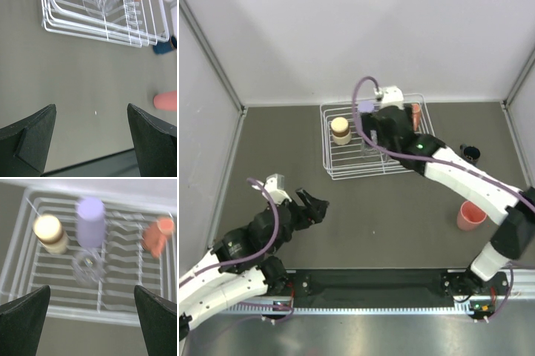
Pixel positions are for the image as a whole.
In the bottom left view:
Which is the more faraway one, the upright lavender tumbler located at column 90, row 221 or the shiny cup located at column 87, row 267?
The shiny cup lies farther out.

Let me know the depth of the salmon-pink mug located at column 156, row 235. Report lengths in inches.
14.2 inches, roughly.

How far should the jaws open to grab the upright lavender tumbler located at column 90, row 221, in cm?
About 6.7 centimetres across.

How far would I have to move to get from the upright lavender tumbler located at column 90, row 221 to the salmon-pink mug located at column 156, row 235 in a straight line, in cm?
Best guess: 17.3 centimetres.

